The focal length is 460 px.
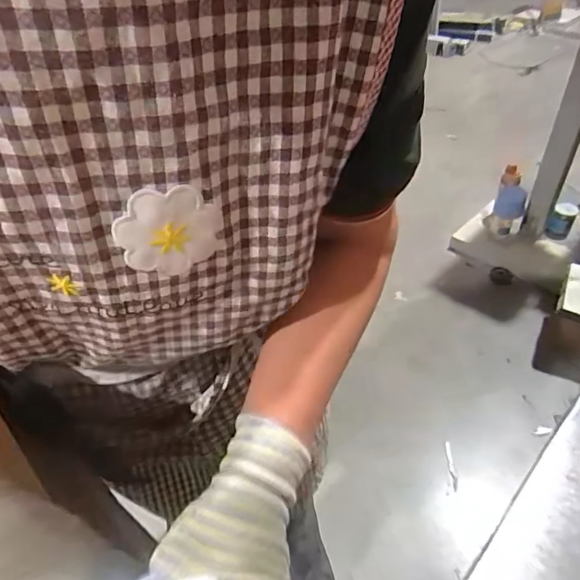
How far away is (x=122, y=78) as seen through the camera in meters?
0.161

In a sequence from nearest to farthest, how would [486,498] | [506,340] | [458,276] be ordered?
1. [486,498]
2. [506,340]
3. [458,276]

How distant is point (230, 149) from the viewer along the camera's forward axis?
19.8cm

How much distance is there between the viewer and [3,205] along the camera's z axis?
0.592ft

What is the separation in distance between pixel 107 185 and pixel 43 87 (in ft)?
0.142

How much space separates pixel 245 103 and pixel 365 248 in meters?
0.161

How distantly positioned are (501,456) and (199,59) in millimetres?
1157

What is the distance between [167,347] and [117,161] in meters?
0.133

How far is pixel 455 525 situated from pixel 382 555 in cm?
18.1

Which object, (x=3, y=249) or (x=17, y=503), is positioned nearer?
(x=3, y=249)

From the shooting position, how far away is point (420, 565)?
1009mm

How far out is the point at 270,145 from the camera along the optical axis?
0.203m

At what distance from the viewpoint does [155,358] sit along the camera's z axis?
0.295 meters

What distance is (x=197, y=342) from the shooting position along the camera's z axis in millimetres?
283

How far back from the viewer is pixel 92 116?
16.8 centimetres

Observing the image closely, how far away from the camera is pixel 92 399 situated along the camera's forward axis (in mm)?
382

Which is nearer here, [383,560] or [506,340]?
[383,560]

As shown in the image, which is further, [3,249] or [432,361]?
[432,361]

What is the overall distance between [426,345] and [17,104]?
4.458ft

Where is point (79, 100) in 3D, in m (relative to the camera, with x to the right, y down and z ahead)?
(-0.073, -0.066, 0.162)

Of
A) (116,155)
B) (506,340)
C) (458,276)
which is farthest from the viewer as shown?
(458,276)

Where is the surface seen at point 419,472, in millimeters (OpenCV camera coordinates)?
(327, 459, 1166)

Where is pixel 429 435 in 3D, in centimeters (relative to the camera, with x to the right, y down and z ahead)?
(36.7, 38.5, 121.8)
